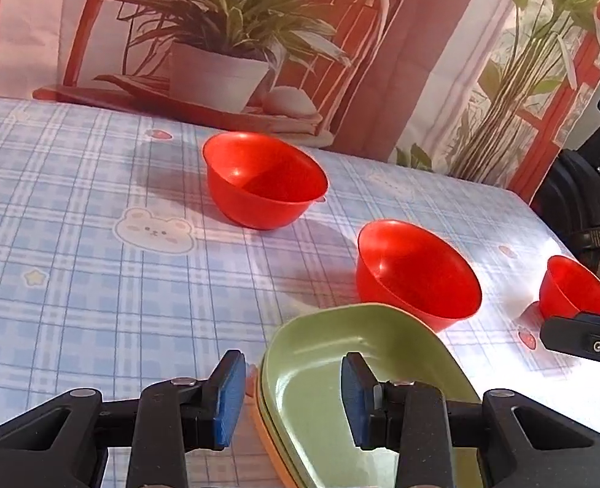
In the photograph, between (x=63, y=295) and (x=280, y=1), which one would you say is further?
(x=280, y=1)

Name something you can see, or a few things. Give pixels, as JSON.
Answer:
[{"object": "green plate", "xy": [330, 390]}]

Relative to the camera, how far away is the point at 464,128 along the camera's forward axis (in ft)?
2.62

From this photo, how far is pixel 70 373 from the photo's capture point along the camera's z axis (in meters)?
0.25

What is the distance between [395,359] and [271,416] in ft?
0.42

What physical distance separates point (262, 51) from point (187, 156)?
0.767ft

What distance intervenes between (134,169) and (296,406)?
287 mm

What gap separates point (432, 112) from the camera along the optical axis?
0.76 metres

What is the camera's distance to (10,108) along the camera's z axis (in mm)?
443

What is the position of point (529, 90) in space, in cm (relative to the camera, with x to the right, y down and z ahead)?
(43.4, -29.0, 76.0)

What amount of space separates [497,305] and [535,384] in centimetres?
10.6

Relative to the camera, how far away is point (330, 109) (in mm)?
723

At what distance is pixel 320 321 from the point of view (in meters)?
0.29

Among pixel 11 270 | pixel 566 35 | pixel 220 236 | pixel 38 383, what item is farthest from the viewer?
pixel 566 35

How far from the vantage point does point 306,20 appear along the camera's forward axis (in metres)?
0.60

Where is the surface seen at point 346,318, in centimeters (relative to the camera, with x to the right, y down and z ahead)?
(3.1, 4.9, 30.1)

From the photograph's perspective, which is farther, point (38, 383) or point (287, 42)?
point (287, 42)

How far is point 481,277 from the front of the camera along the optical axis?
0.50 m
